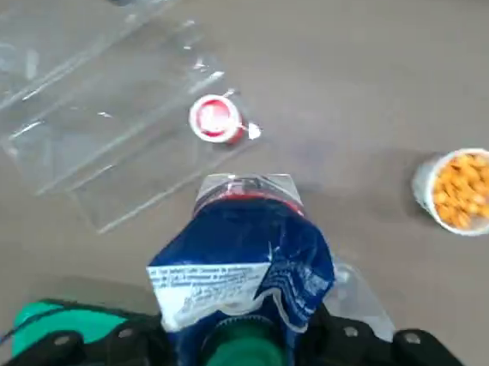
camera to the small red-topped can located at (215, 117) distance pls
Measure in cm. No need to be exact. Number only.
39
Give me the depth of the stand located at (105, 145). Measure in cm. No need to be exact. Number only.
50
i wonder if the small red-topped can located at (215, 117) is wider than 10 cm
No
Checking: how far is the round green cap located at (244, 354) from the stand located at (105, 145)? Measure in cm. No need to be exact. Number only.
49
